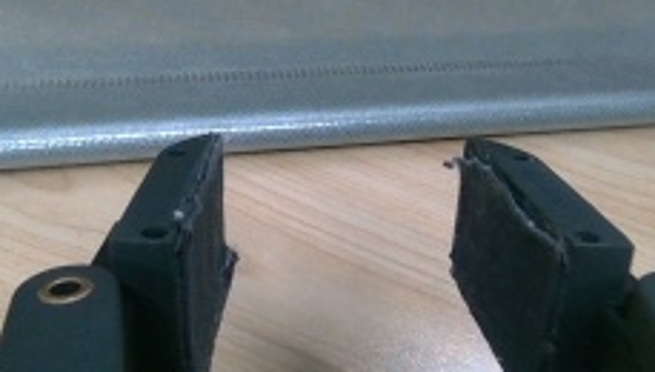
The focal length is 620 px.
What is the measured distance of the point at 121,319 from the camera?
6.5cm

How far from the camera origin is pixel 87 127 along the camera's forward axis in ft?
0.507

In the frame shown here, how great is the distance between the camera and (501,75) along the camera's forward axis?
0.626ft

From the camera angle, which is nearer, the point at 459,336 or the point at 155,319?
the point at 155,319

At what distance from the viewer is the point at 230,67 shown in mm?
178

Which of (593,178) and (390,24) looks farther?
(390,24)

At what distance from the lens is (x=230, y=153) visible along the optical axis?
0.161 metres

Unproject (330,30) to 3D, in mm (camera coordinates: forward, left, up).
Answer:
(194, -1, 49)

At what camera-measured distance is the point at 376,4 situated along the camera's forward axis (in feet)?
0.674

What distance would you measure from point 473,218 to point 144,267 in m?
0.051

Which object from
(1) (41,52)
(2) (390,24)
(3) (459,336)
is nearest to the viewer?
(3) (459,336)

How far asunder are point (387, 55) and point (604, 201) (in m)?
0.074

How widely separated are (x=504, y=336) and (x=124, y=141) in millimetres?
104

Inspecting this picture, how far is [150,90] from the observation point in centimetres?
16.8

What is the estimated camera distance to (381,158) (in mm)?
167

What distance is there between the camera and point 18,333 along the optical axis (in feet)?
0.201

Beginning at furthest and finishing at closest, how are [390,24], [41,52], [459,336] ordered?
[390,24], [41,52], [459,336]

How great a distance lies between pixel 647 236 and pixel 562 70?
60mm

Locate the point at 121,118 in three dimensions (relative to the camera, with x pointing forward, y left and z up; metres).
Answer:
(0.159, 0.054, 0.018)

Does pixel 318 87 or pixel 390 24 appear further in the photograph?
pixel 390 24

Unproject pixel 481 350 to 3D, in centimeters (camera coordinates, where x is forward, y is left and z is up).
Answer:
(13.8, -3.3, -3.6)

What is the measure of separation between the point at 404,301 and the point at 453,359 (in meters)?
0.016
